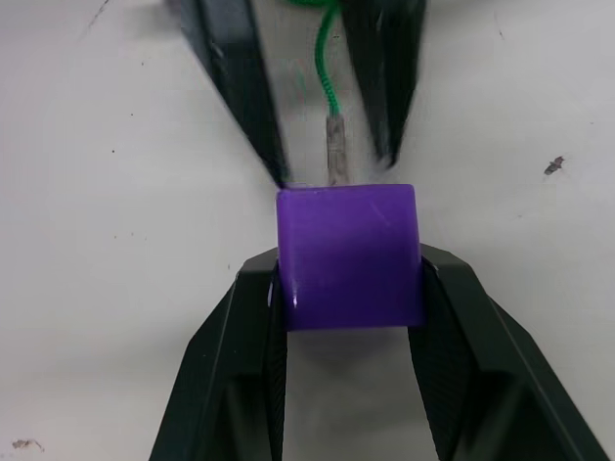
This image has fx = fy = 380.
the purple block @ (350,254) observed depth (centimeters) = 7.7
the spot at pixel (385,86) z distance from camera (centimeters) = 9.9
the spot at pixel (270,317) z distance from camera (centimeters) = 6.6
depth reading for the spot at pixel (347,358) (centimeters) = 9.0
